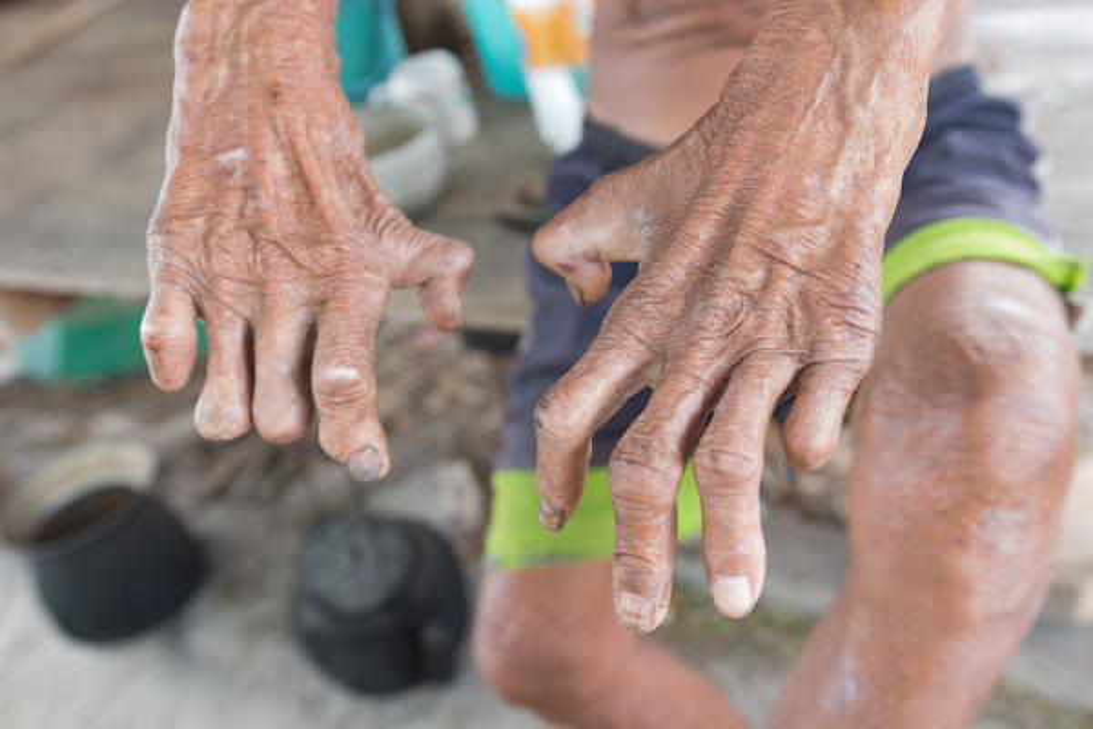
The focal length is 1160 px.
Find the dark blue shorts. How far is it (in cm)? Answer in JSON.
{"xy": [924, 236], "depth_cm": 79.3}
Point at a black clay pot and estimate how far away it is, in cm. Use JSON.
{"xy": [379, 604], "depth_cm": 122.3}
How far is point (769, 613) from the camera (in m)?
1.27
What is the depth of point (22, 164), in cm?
142.8
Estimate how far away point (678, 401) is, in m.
0.58
